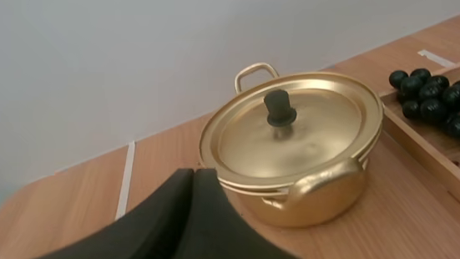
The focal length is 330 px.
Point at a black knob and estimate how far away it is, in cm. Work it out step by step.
Pixel: (278, 109)
Opposite edges: (277, 90), (283, 127)
Apparent size = sqrt((283 - 277)^2 + (127 - 90)^2) = 37 px
Real size ≈ 3.4 cm
Distance from the camera = focal length * real size / apparent size = 330 * 3.4 / 37 = 30.3 cm
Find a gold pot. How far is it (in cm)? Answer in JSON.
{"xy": [295, 150], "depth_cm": 26.5}
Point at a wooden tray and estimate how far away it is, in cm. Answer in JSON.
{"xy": [453, 168], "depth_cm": 25.7}
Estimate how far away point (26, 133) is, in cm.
48.5
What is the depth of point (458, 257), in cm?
22.5
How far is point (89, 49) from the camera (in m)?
0.442
